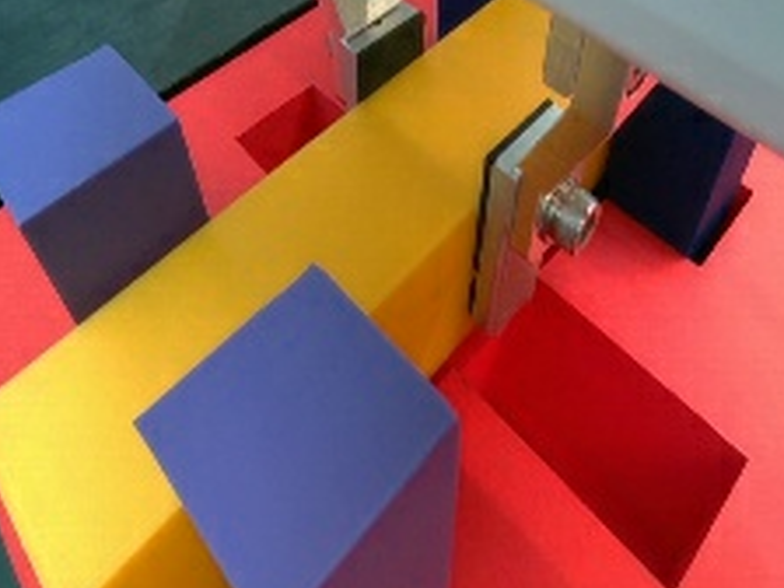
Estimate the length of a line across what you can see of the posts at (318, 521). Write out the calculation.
Physical size: about 3.0 cm
Edge pixels: (225, 568), (456, 452)
Size in pixels = sqrt((456 - 225)^2 + (568 - 452)^2) = 258 px
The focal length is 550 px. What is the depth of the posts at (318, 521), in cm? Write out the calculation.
Depth = focal length * physical size / size in pixels = 550 * 3.0 / 258 = 6.4 cm
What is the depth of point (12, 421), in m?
0.090
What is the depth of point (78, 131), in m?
0.102
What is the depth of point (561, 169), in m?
0.107
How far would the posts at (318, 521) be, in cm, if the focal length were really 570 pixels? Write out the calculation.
Depth = focal length * physical size / size in pixels = 570 * 3.0 / 258 = 6.6 cm
